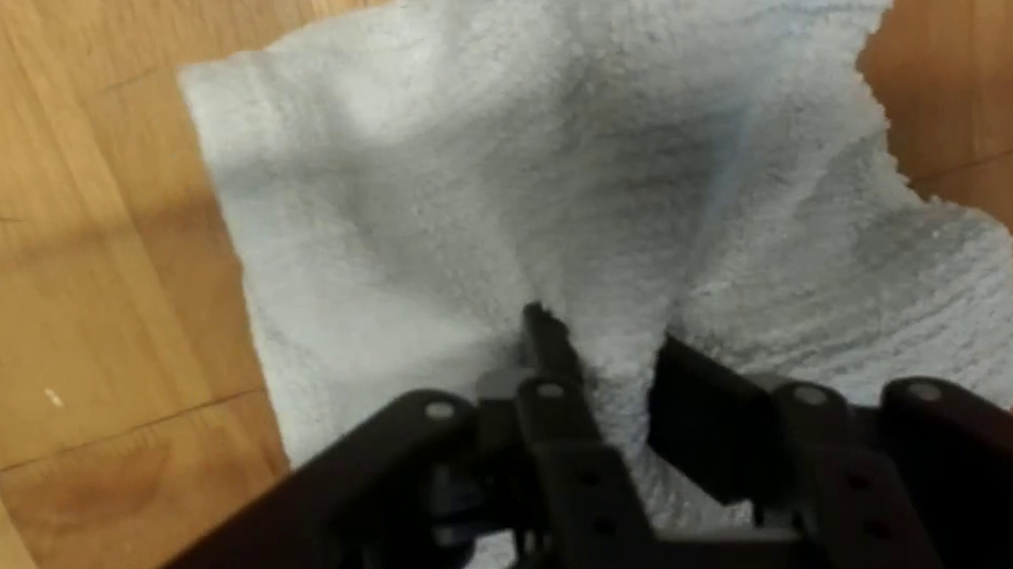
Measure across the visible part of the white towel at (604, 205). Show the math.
True size ≈ 15.2 cm
Endpoints: (251, 330), (882, 108)
Apparent size = √((882 - 251)² + (330 - 108)²) = 669 px
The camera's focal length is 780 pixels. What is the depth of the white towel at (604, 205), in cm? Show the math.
Distance = focal length · true size / apparent size = 780 · 15.2 / 669 = 17.7 cm
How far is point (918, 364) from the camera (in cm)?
16.9
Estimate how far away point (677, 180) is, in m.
0.16
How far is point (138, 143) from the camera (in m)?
0.21
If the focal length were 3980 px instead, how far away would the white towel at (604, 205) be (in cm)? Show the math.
Distance = focal length · true size / apparent size = 3980 · 15.2 / 669 = 90.4 cm
